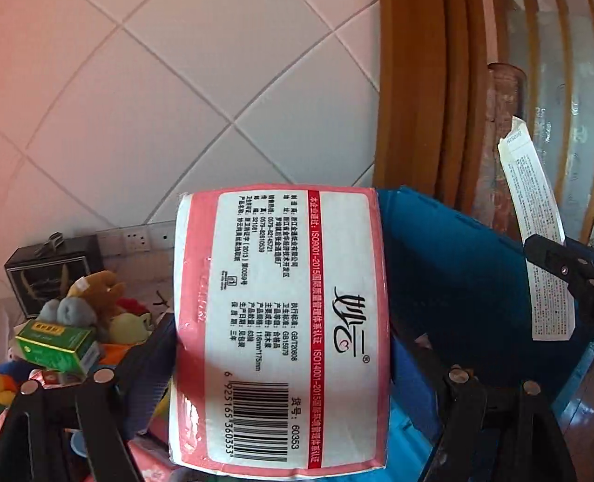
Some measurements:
Q: Estimate how far from the lens pixel <238, 24> is. Give it in centimeters.
A: 57.2 cm
Q: What's the 3D distance pixel <291, 73> to pixel <366, 231>, in centimeters?
A: 73.9 cm
Q: How far from pixel <410, 145> is pixel <238, 24>, in centimeters?
A: 61.0 cm
Q: How far is pixel <291, 73> from me, looking through this camera, in centimeters?
A: 68.6 cm
Q: What is the distance between the camera and pixel <518, 170>, in centimeters?
A: 12.9 cm
